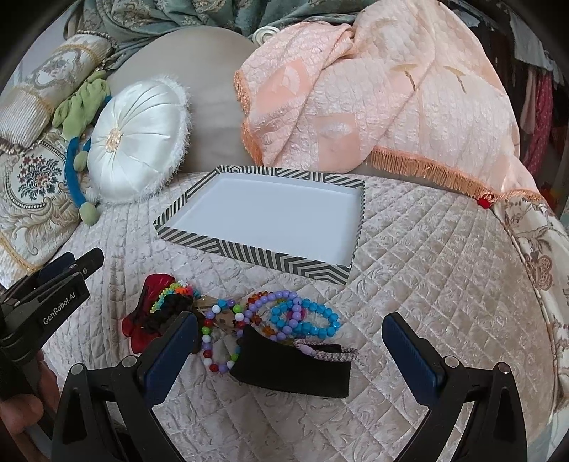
Is point 207,134 nearer the camera than point 330,358, or is it the reverse? Format: JSON Answer: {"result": "point 330,358"}
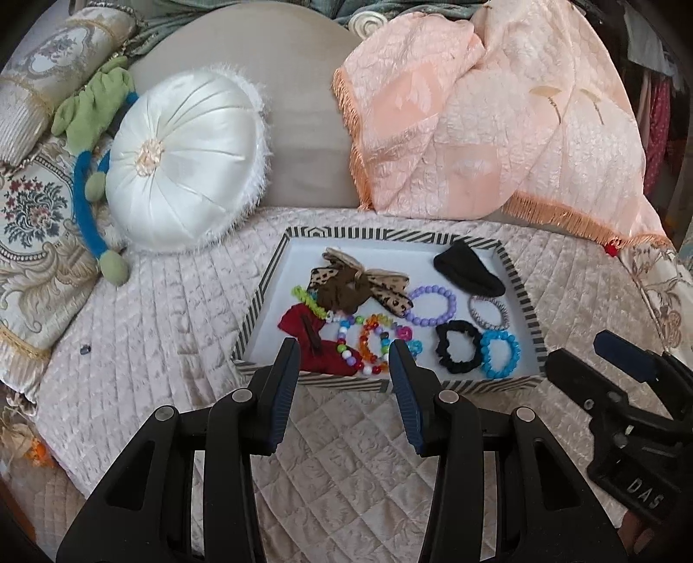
Is point 241,298 nearer the camera than point 386,399, or is it the reverse? Format: JSON Answer: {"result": "point 386,399"}
